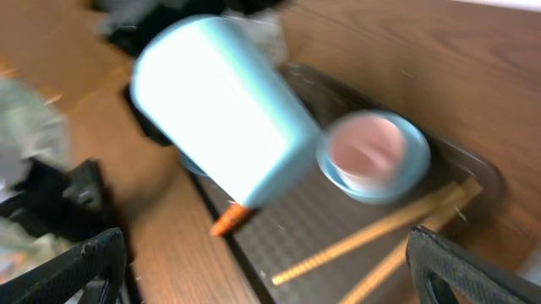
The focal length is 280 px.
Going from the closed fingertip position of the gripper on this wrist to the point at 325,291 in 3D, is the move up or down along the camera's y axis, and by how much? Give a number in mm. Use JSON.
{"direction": "down", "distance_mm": 119}

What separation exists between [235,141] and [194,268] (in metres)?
0.306

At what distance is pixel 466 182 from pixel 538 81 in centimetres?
18.4

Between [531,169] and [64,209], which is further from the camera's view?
[64,209]

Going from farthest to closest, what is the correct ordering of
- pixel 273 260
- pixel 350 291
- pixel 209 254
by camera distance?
pixel 209 254 > pixel 273 260 > pixel 350 291

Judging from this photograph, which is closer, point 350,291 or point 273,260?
point 350,291

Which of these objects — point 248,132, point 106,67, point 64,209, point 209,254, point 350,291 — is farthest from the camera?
point 106,67

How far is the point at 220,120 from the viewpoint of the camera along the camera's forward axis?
0.128 m

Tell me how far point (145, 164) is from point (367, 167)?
43.3 cm

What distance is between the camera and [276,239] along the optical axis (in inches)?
13.89

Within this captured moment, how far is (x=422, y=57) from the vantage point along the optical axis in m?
0.449

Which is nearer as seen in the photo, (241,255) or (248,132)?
(248,132)

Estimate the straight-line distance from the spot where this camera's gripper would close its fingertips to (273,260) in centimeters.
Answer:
26.3

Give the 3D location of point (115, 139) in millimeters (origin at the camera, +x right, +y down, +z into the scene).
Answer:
(-355, -26, 635)

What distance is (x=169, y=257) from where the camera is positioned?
396 millimetres

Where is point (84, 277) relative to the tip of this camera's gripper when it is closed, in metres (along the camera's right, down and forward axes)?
(-0.048, -0.002, -0.024)

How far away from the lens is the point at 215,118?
0.420 ft

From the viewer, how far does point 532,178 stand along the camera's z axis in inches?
11.56

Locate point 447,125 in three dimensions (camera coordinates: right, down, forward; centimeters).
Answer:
(24.0, -3.4, 36.4)

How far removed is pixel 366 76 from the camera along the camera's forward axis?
1.544 feet

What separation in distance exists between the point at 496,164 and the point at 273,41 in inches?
16.70

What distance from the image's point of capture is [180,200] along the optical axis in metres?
0.453

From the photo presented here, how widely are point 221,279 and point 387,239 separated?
0.684ft

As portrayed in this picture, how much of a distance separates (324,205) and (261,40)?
1.167 feet

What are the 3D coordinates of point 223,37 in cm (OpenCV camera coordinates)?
(-2.2, -5.5, 13.3)

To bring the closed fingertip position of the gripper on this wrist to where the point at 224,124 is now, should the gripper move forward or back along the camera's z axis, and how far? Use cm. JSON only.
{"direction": "forward", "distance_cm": 3.3}

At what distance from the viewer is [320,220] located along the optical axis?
0.347 meters
